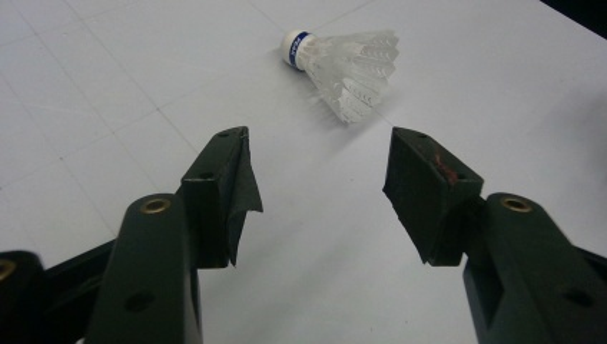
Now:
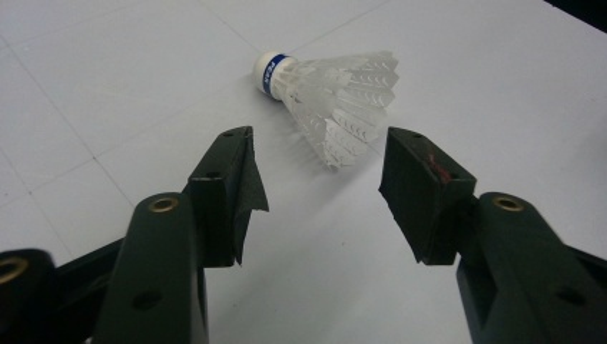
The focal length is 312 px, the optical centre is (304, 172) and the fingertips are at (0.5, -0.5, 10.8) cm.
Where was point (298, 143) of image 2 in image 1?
[317, 104]
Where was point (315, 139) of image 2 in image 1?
[333, 98]
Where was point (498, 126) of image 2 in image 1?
[480, 99]
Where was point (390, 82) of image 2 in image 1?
[391, 56]
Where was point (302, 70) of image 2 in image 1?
[322, 45]
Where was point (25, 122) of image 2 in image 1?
[101, 81]
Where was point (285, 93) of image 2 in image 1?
[308, 64]
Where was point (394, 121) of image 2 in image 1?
[394, 91]
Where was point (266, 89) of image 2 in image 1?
[292, 60]
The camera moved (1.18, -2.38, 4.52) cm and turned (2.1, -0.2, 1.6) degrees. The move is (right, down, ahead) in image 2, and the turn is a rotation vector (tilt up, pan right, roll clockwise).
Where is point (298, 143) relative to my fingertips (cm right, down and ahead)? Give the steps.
In image 1: (317, 104)
Lens distortion: small
Corrected for the turn = (317, 104) rotated by (-2.1, 0.2, -1.6) degrees = (316, 116)
Disparity in y = 116 - 143 = -27 px
Pixels from centre = 116 - 172 = -56 px
Depth = (focal length * move down - pixels from centre * move ahead) / disparity = (312 * (-2.38) - (-56) * 4.52) / (-27) = (-742.56 - (-253.12)) / (-27) = -489.44 / (-27) = 18.1 cm
Right of the camera = (x - centre x) * depth / focal length = (298 - 304) * 18.1 / 312 = -0.3 cm
Down from the camera = (y - centre y) * depth / focal length = (143 - 172) * 18.1 / 312 = -1.7 cm
From the fingertips = (right, down, depth) - fingertips = (-0.3, -1.7, 18.1) - (0.5, -0.5, 10.8) = (-0.8, -1.2, 7.3) cm
If I closed now, would that point be between the fingertips? no
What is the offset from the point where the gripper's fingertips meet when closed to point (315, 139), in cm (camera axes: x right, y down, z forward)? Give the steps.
In image 1: (333, 98)
Lens distortion: small
Corrected for the turn = (333, 98) rotated by (-2.1, 0.2, -1.6) degrees = (332, 109)
Disparity in y = 109 - 139 = -30 px
Pixels from centre = 109 - 172 = -63 px
Depth = (focal length * move down - pixels from centre * move ahead) / disparity = (312 * (-2.38) - (-63) * 4.52) / (-30) = (-742.56 - (-284.76)) / (-30) = -457.8 / (-30) = 15.3 cm
Right of the camera = (x - centre x) * depth / focal length = (315 - 304) * 15.3 / 312 = 0.5 cm
Down from the camera = (y - centre y) * depth / focal length = (139 - 172) * 15.3 / 312 = -1.6 cm
From the fingertips = (right, down, depth) - fingertips = (0.5, -1.6, 15.3) - (0.5, -0.5, 10.8) = (0.0, -1.1, 4.5) cm
If I closed now, would that point be between the fingertips? no
